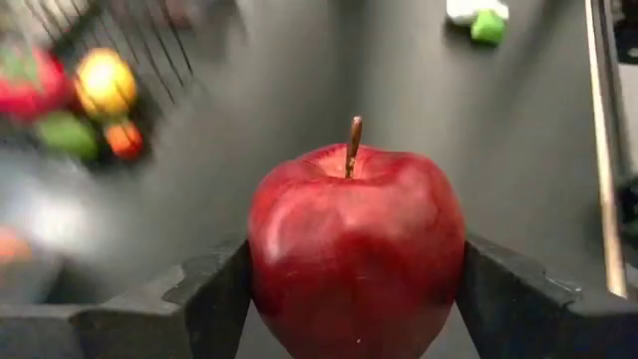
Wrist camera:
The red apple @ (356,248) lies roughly 3.5 centimeters from the fingertips.
